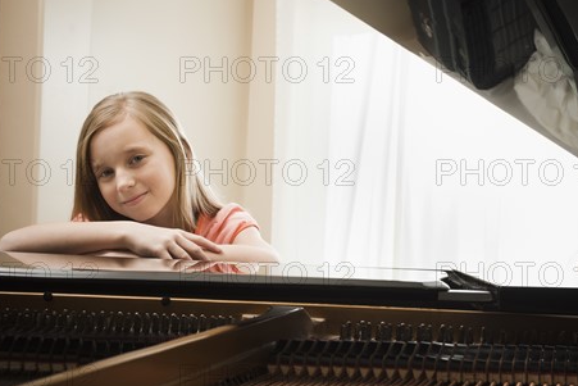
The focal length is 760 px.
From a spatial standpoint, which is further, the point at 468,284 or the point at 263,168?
the point at 263,168

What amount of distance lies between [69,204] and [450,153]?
6.25ft

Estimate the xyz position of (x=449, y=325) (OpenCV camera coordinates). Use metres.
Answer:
(0.28, 0.23, 1.34)

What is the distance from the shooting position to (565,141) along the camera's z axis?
5.38ft

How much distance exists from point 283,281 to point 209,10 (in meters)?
3.01

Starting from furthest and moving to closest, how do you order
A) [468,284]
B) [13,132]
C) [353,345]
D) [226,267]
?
[13,132] → [226,267] → [468,284] → [353,345]

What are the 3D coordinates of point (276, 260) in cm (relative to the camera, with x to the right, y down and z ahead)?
(-5, 27, 306)

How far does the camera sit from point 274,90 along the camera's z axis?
13.8 ft

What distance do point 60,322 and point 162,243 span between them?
1053 mm

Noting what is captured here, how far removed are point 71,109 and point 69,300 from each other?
2.45 metres

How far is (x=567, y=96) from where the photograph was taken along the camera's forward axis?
1387 mm

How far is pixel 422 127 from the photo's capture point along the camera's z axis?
3875 mm

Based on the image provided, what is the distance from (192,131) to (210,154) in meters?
0.16

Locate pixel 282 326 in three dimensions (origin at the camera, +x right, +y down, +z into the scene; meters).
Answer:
(-0.01, 0.22, 1.27)

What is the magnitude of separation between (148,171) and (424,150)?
54.2 inches

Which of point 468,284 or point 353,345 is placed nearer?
point 353,345

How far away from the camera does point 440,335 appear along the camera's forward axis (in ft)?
4.29

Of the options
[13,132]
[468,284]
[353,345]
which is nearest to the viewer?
[353,345]

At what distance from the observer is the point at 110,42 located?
4044mm

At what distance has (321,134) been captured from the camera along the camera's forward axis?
4188mm

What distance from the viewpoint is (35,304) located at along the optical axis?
1563 mm

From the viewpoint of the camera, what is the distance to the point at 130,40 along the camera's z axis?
4094 millimetres

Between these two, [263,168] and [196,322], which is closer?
[196,322]
